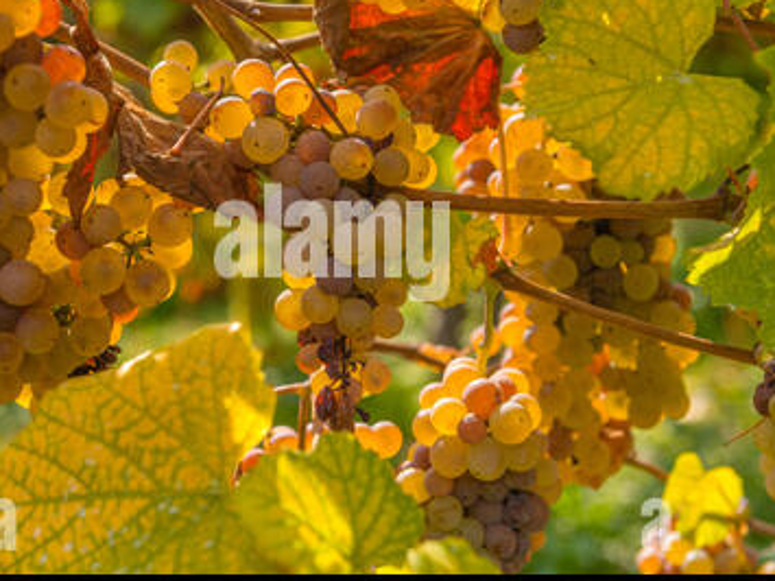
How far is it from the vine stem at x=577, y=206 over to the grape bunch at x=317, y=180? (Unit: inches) 4.2
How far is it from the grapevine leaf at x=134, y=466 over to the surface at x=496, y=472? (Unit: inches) 7.4
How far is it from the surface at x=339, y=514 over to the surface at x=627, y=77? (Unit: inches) 7.2
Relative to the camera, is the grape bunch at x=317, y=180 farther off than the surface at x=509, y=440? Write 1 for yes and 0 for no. 0
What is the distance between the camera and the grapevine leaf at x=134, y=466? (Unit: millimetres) 497
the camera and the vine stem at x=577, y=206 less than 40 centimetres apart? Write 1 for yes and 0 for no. 0
